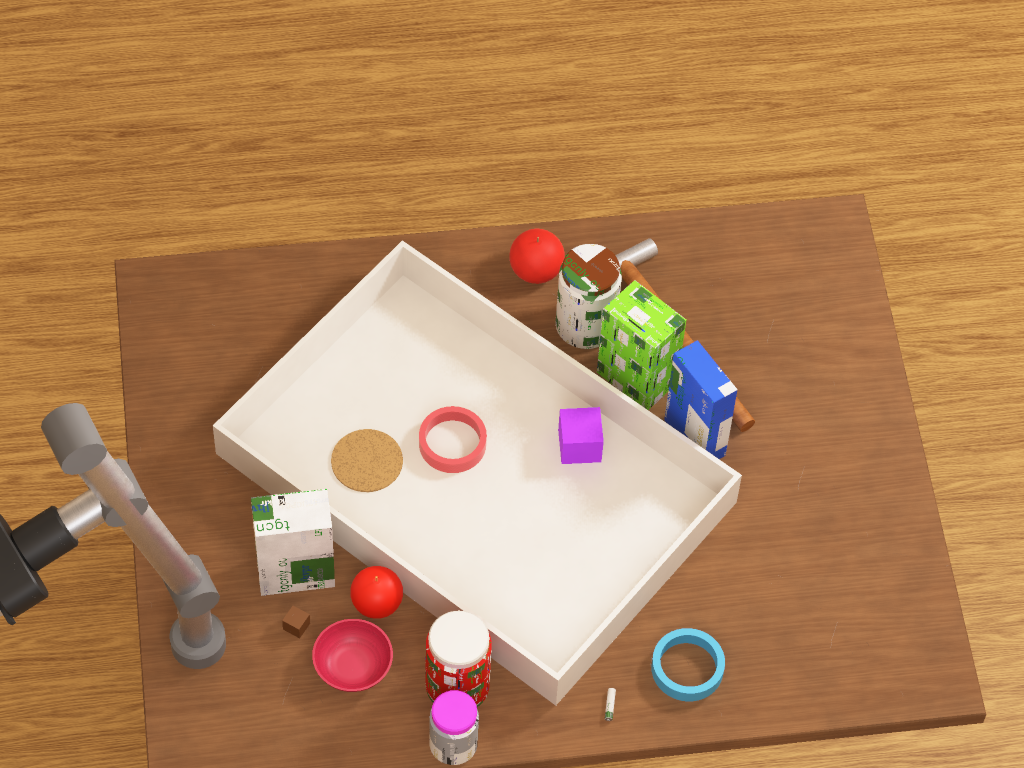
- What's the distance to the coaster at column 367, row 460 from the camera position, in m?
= 3.95
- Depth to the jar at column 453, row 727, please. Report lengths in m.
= 3.63
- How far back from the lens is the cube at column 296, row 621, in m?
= 3.79
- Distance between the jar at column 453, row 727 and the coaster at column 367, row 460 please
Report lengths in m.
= 0.47
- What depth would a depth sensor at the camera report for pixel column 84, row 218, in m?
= 5.04
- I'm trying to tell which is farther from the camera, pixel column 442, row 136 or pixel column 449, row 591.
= pixel column 442, row 136
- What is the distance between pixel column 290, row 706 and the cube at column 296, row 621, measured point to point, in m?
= 0.11
